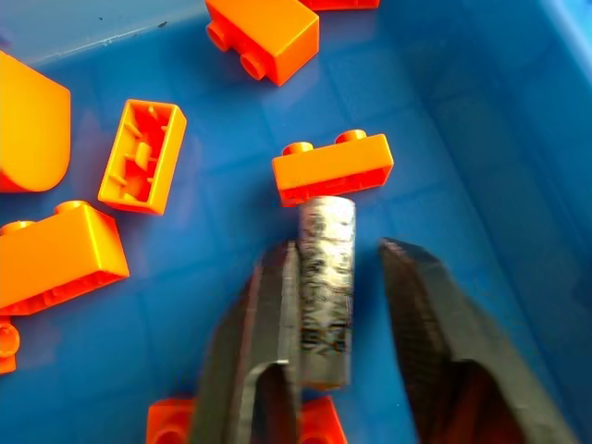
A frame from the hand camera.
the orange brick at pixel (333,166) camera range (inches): 3.8
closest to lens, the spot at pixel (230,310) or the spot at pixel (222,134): spot at pixel (230,310)
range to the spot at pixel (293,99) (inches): 4.5
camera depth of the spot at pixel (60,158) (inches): 4.3
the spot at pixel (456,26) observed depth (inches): 4.4
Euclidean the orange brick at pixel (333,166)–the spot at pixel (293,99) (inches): 1.2
